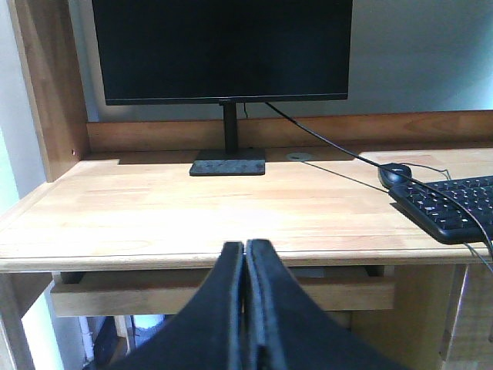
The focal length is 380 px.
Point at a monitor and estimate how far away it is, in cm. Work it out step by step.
Location: (224, 50)
Edge pixels: (103, 87), (347, 87)
Size in pixels = 347 - 103 = 244 px
True size ~ 56.0 cm
Distance from the camera = focal length * true size / size in pixels = 380 * 56.0 / 244 = 87.2 cm
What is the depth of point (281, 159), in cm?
97.5
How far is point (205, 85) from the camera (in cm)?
88.0
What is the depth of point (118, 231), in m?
0.63
